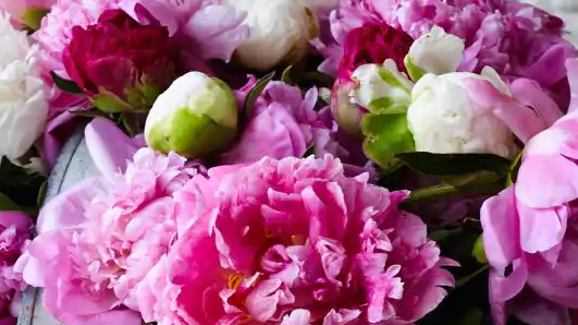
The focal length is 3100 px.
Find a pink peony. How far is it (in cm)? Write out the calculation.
Position in the image: (296, 292)
Endpoints: (157, 308), (451, 275)
Span in pixels = sqrt((451 - 157)**2 + (308 - 275)**2) = 296 px
Physical span ~ 11.4 cm
Depth = focal length * physical span / span in pixels = 3100 * 11.4 / 296 = 119.4 cm
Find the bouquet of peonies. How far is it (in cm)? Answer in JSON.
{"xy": [263, 196], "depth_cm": 120.0}
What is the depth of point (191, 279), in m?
1.196
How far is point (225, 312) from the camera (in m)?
1.196
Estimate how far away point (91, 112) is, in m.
1.307
